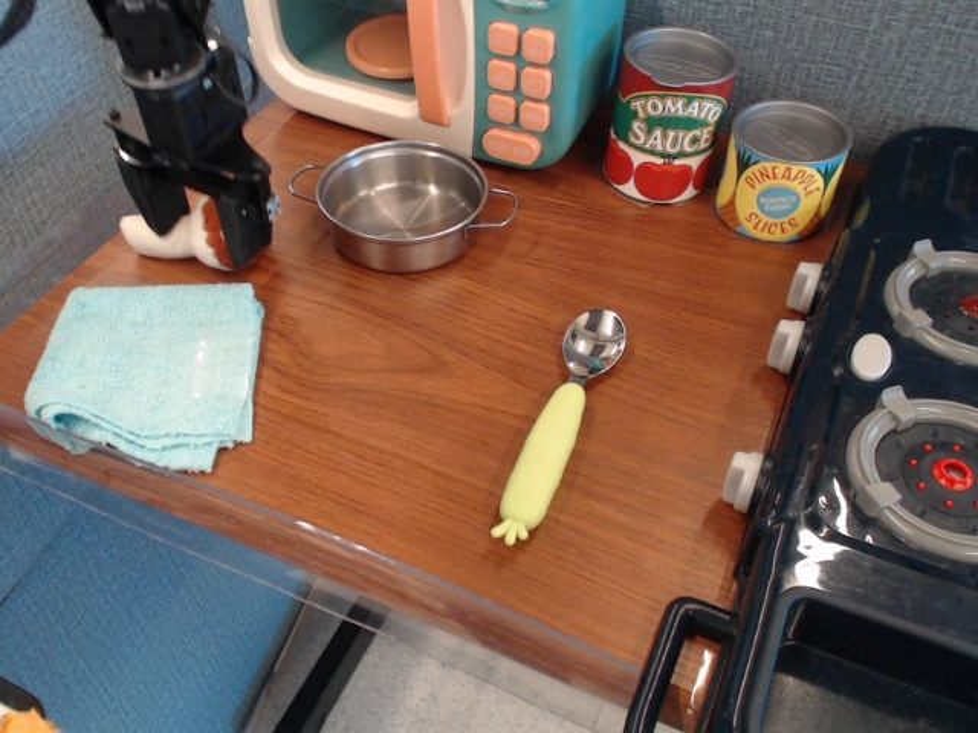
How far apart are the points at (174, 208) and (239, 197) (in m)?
0.08
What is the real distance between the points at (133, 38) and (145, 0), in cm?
1.8
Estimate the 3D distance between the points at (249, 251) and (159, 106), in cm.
8.7
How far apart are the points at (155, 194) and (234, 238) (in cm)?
5.9
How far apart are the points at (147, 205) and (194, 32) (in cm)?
11.5
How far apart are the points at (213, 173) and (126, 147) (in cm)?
5.0
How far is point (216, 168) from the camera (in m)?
0.46
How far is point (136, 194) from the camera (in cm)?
50.5
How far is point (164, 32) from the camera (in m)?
0.42
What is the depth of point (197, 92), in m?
0.45
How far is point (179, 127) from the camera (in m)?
0.45
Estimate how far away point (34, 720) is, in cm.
25.8
